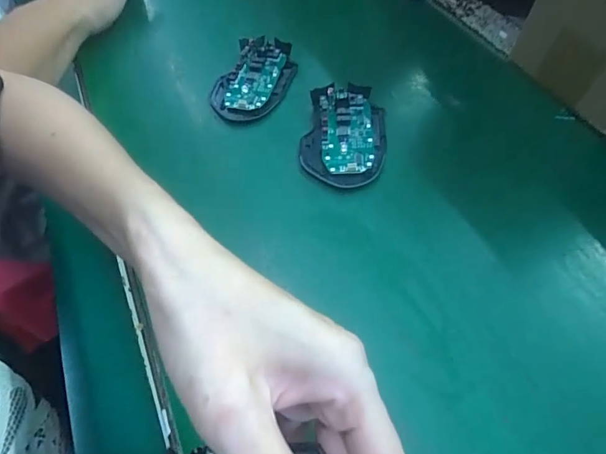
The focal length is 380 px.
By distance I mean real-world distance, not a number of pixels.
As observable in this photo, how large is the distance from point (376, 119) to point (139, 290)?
9.73 inches

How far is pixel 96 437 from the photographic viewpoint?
0.763 ft

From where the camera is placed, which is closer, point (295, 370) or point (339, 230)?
point (295, 370)

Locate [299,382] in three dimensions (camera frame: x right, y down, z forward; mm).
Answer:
(-1, 52, 126)

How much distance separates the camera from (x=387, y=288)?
28.2 centimetres

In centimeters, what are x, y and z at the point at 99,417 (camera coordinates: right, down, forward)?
(-13.0, 12.2, 24.0)

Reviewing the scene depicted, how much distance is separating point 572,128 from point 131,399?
42.0 cm

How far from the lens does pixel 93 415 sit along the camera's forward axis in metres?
0.24

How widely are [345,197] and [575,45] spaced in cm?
22.7

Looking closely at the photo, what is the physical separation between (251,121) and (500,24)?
11.46 inches

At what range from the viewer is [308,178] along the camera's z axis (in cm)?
32.3

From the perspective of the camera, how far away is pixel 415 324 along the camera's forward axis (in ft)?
0.94

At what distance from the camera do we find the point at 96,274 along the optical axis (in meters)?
0.28

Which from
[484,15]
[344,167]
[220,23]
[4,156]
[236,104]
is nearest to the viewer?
[4,156]

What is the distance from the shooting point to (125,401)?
245 mm

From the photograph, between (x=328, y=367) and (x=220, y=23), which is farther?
(x=220, y=23)

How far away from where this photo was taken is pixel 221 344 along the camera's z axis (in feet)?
0.39

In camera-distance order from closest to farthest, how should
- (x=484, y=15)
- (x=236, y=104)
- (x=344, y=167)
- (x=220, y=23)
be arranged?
(x=344, y=167)
(x=236, y=104)
(x=484, y=15)
(x=220, y=23)

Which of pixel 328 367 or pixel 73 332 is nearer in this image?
pixel 328 367

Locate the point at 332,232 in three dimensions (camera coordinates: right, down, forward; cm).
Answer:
(2.3, 0.5, 29.3)

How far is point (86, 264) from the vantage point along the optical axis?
0.28 metres

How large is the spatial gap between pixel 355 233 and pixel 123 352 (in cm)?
18.6

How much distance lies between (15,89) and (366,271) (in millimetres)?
249
